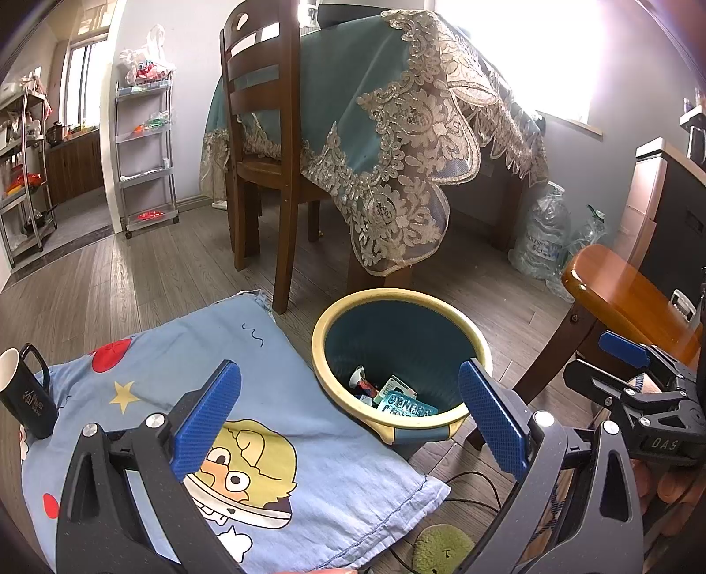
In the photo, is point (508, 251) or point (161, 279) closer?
point (161, 279)

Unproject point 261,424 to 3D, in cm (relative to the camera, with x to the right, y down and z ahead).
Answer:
(-9.9, 15.3, 26.9)

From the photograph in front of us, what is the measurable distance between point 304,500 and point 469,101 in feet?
1.675

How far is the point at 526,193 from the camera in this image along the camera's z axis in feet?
3.802

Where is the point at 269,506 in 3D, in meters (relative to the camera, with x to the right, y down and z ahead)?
(-0.078, 0.211, 0.194)

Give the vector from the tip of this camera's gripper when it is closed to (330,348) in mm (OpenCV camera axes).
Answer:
(-29, 55, 277)

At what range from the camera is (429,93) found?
294mm

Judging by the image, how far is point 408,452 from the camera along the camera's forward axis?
1.325 feet

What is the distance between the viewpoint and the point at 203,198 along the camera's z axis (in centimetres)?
149.5

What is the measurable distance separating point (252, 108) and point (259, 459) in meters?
0.750

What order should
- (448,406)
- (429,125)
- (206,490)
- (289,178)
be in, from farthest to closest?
1. (289,178)
2. (448,406)
3. (429,125)
4. (206,490)

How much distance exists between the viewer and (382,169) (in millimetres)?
386

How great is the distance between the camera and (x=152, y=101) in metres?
0.909

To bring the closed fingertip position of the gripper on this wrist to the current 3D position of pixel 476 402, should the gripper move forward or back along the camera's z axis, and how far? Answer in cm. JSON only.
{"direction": "back", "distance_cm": 3.9}

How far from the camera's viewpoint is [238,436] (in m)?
0.259

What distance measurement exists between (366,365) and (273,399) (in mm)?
261

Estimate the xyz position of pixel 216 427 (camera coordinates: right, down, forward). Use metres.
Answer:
(-0.049, 0.051, 0.082)

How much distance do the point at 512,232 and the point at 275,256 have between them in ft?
4.043

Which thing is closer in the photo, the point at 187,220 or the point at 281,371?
the point at 281,371

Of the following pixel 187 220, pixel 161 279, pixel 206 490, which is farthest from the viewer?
pixel 187 220

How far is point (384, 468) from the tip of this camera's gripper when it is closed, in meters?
0.195

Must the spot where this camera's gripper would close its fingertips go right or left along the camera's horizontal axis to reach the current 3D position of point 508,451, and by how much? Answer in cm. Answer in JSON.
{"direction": "right", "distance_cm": 5.1}

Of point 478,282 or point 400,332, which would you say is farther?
point 478,282

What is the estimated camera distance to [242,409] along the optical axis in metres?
0.285

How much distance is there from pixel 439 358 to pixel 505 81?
71.5 centimetres

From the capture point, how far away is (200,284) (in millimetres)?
867

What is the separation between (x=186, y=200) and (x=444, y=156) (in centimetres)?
161.8
